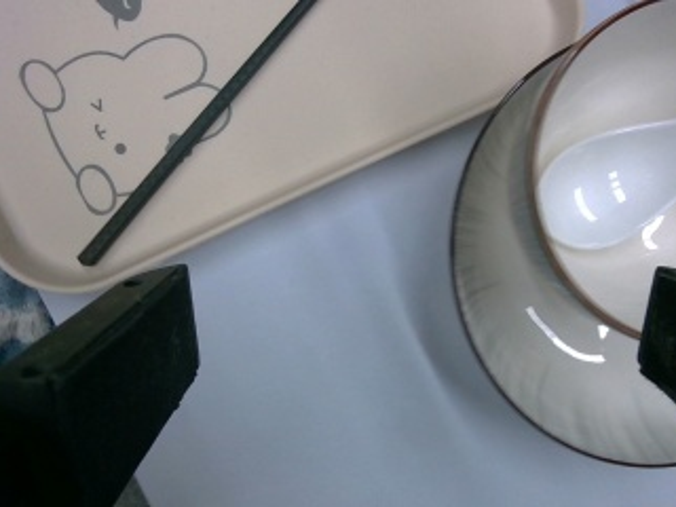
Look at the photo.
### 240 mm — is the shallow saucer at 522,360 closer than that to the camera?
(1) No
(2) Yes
2

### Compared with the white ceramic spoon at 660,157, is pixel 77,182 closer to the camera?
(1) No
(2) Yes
1

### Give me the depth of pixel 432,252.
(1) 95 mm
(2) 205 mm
2

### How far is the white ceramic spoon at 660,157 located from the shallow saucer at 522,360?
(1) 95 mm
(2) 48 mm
1

